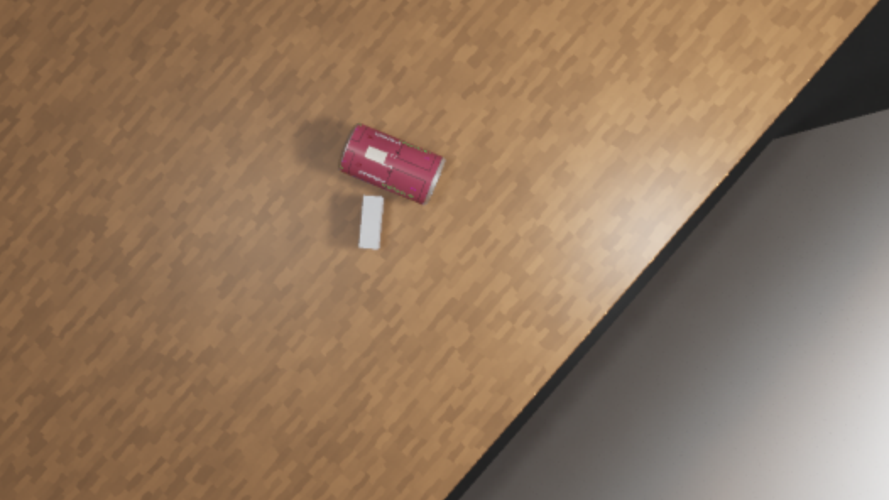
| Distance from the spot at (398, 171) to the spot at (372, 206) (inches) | 2.3 inches |
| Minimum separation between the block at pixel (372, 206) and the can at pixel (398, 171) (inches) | 0.4 inches |
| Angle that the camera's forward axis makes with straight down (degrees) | 2° |
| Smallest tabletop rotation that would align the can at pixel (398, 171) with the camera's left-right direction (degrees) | 22° |
